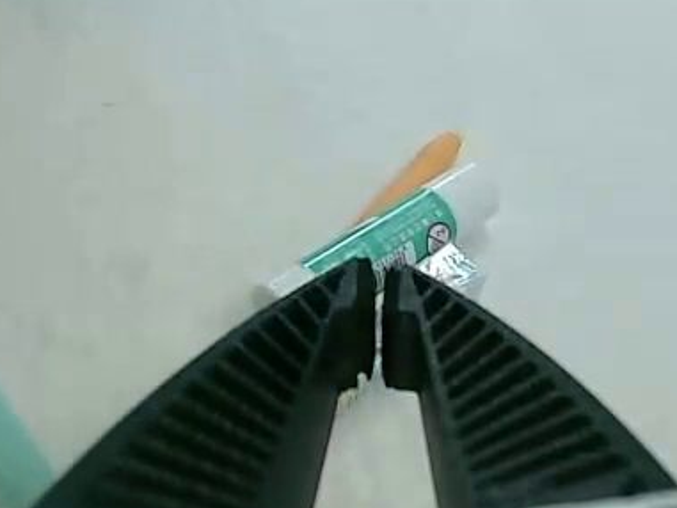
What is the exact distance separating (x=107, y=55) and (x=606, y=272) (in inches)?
7.78

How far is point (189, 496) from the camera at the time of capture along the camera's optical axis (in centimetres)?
9.0

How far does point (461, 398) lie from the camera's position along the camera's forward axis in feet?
0.344

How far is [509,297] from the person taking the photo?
0.237m

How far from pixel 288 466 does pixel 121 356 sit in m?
0.140

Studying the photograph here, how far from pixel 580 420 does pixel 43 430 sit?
6.38 inches

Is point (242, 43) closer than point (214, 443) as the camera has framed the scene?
No

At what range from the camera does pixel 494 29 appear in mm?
312

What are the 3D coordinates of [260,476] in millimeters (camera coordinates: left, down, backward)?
(9, 25, -94)

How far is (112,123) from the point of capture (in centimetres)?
28.5

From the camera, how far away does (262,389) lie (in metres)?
0.108

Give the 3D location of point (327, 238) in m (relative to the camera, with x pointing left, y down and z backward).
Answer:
(0.003, -0.005, -0.252)

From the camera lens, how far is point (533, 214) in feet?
0.838

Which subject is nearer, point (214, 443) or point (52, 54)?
point (214, 443)

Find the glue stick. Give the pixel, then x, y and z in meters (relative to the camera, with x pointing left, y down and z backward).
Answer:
[381, 242], at (-0.011, -0.003, -0.210)

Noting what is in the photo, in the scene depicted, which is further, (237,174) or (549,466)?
(237,174)

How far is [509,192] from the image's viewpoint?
261 mm

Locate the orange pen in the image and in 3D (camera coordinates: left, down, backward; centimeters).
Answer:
(418, 162), at (-2.7, -3.1, -26.6)

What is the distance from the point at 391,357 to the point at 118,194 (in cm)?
15.9
